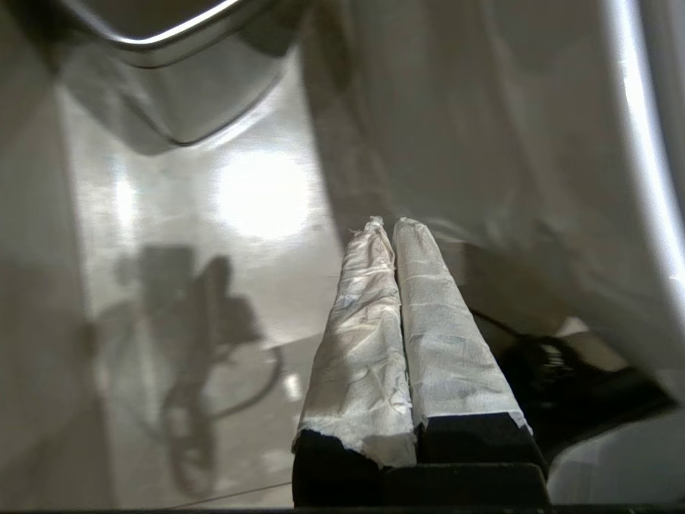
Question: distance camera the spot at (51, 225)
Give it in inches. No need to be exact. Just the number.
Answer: 16

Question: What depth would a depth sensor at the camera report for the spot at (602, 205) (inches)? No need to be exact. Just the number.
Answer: 8

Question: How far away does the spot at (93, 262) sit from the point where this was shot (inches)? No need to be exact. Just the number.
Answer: 19

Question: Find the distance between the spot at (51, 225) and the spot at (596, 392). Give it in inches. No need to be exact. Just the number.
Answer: 21

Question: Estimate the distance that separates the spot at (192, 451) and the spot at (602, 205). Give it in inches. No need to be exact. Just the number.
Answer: 20

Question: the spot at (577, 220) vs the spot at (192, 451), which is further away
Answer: spot at (192, 451)

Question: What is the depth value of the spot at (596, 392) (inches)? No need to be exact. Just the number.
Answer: 17

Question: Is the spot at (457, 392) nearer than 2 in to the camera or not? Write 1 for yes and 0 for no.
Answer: 0

